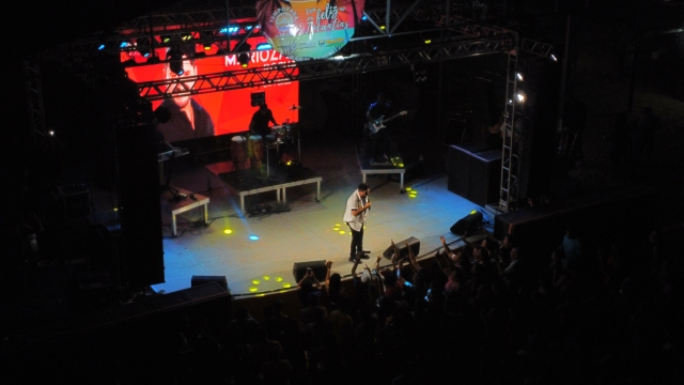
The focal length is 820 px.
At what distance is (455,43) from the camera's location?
1216 cm

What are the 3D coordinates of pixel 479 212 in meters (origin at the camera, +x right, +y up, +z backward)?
(2.17, -0.31, -12.95)

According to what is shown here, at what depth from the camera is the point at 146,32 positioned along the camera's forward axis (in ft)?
38.5

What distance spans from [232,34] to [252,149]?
2.15 m

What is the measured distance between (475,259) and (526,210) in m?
2.48

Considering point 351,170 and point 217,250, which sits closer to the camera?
point 217,250

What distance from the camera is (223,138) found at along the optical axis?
16.3 meters

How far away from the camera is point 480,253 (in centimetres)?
989

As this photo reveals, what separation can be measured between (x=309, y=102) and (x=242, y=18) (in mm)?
4415

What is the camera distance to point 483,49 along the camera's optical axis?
502 inches

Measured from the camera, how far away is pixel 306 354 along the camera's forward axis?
27.5 ft

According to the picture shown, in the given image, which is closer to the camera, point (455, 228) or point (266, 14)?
point (266, 14)

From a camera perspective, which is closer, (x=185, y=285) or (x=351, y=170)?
(x=185, y=285)

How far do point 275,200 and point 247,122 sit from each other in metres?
3.22

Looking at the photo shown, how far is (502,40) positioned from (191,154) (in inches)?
253

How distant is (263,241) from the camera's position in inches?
487

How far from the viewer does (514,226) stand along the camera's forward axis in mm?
11609

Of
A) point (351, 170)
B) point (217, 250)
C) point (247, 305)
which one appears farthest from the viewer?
point (351, 170)

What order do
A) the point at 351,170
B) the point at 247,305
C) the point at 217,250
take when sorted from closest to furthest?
1. the point at 247,305
2. the point at 217,250
3. the point at 351,170

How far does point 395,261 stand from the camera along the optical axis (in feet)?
36.2

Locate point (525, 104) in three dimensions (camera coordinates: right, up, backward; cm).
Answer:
(283, 136, -1264)

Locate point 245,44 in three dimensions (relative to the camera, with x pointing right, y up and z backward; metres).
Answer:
(-1.42, 2.18, -12.02)

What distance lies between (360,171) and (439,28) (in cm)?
404
